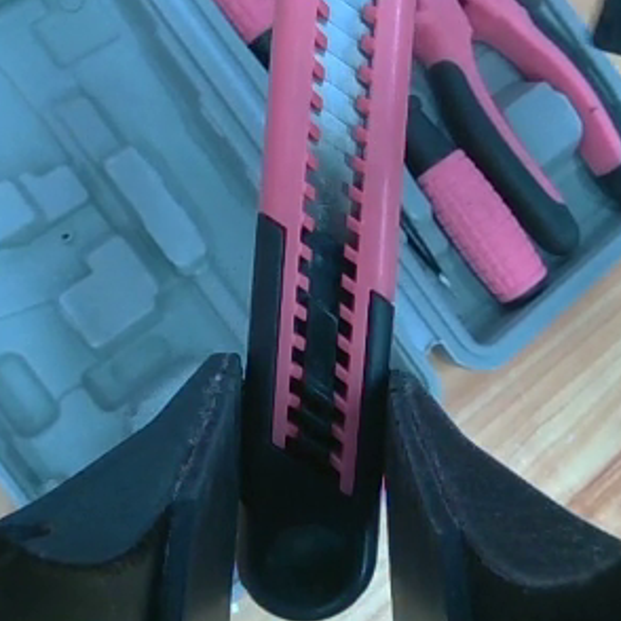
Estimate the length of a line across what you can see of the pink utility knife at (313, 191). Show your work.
Actual span ≈ 2.2 cm
Edges: (263, 188), (400, 198)
Span in pixels = √((400 − 263)² + (198 − 188)²) = 137 px
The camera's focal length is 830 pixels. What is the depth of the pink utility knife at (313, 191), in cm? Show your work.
Distance from the camera = focal length × actual span / span in pixels = 830 × 2.2 / 137 = 13.3 cm
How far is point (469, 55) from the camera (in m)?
0.285
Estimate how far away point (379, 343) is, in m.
0.136
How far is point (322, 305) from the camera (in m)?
0.136
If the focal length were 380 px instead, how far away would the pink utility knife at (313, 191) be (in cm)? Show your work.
Distance from the camera = focal length × actual span / span in pixels = 380 × 2.2 / 137 = 6.1 cm
